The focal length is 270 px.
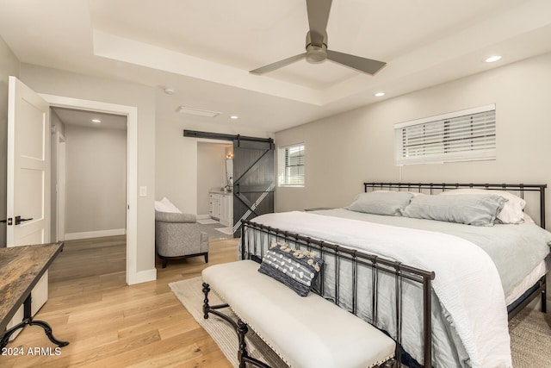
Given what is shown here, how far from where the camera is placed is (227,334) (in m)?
2.23

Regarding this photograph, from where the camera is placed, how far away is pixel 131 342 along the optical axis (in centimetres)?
213

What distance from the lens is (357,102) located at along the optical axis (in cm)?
410

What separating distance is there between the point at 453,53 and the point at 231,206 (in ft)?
18.3

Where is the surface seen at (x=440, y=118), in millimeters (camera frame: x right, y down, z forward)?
(2092, -830, 3377)

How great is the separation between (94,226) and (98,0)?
515cm

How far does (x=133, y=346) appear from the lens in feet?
6.80

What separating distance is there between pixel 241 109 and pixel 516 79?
3.55m

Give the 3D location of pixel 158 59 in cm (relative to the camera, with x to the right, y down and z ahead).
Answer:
(-129, -138, 295)

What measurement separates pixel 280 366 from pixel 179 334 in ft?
3.01

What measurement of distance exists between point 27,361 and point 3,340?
26 centimetres

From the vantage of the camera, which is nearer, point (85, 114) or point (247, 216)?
point (85, 114)

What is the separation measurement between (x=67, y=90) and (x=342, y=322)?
357 cm

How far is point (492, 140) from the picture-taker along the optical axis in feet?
9.71

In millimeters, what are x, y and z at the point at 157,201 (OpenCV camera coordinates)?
(-2235, 325, 5023)

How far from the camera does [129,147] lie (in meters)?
3.33

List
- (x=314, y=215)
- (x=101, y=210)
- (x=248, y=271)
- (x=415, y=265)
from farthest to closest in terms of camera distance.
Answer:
(x=101, y=210), (x=314, y=215), (x=248, y=271), (x=415, y=265)

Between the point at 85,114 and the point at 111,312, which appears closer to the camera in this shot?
the point at 111,312

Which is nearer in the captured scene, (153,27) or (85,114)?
(153,27)

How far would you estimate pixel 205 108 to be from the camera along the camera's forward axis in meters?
4.53

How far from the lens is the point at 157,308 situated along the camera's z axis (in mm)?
2707

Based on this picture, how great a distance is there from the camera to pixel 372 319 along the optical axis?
5.49 feet

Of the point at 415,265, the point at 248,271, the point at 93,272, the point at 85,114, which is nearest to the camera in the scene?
the point at 415,265
